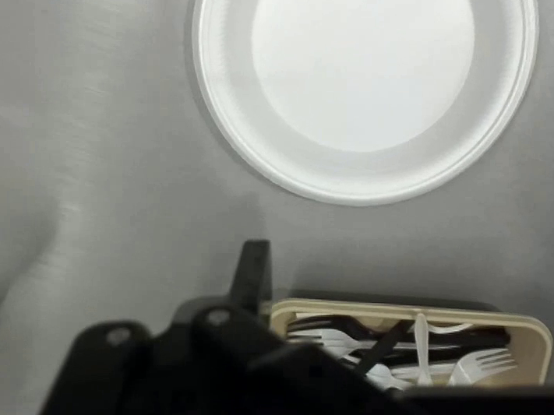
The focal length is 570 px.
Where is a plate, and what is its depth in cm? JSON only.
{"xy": [364, 36], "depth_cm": 39.6}
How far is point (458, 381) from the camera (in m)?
0.464
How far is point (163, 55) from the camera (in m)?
0.406
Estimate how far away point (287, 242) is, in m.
0.453
